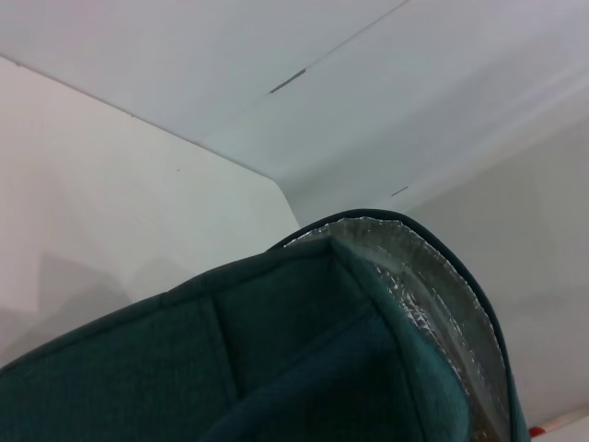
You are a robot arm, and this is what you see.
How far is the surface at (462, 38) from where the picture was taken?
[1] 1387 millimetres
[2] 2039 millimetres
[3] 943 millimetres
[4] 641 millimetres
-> 4
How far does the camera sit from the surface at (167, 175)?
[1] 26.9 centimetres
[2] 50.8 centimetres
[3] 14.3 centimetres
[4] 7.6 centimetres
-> 2
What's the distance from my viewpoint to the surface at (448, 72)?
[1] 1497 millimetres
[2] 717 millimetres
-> 2
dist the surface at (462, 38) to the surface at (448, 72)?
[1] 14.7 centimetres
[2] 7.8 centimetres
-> 2
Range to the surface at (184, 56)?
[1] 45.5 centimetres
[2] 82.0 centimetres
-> 1
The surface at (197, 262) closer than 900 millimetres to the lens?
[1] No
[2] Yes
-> 2
